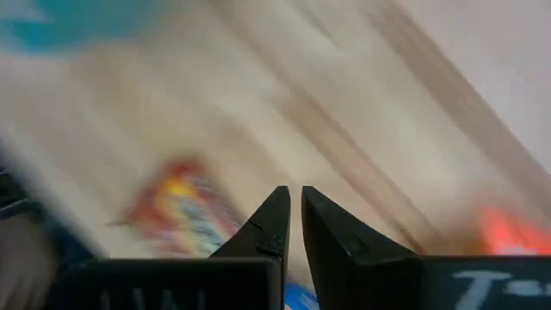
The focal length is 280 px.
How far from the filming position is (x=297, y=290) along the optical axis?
23.3cm

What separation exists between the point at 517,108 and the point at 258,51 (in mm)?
164

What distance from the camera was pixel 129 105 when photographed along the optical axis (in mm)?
260

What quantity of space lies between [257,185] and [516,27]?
195mm

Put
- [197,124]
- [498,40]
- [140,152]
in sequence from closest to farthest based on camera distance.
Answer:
[498,40] < [197,124] < [140,152]

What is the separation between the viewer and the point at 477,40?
15.6cm

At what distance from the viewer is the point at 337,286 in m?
0.066

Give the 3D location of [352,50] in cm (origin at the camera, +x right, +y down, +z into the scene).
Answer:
(5.0, -6.6, 18.0)

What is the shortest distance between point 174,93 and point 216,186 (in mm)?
88

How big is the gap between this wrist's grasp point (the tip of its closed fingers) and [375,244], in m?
0.047

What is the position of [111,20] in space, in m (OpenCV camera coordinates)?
(-0.137, -0.112, 0.234)

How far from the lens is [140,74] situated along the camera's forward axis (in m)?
0.243

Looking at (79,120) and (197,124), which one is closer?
(197,124)

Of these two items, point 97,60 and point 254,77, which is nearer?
point 254,77

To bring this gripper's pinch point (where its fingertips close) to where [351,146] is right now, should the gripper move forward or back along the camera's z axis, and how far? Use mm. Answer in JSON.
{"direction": "forward", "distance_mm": 93}

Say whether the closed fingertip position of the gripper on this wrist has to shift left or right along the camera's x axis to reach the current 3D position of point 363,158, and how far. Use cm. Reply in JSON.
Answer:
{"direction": "right", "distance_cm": 5.4}

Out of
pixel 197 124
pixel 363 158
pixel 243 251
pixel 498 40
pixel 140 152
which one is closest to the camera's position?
pixel 243 251

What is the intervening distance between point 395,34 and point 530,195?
131 mm

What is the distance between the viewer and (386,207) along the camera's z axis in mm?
208

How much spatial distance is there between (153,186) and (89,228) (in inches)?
6.51

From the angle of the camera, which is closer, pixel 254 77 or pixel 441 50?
pixel 441 50

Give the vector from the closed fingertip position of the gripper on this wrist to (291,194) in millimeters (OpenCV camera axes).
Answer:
(4, 15, 123)

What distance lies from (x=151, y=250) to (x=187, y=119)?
0.575 feet

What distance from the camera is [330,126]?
0.202 meters

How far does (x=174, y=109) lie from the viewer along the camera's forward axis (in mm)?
244

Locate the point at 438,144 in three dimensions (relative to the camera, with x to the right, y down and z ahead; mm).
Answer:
(107, -6, 182)

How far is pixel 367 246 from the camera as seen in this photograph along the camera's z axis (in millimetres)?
63
